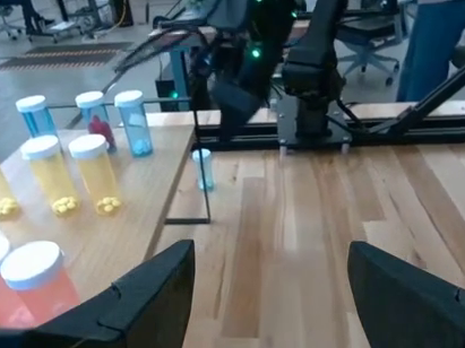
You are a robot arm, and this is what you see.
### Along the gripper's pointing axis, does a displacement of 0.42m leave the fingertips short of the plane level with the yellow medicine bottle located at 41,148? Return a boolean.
false

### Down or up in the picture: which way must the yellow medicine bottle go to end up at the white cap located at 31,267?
down

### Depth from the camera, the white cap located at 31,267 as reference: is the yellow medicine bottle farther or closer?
farther

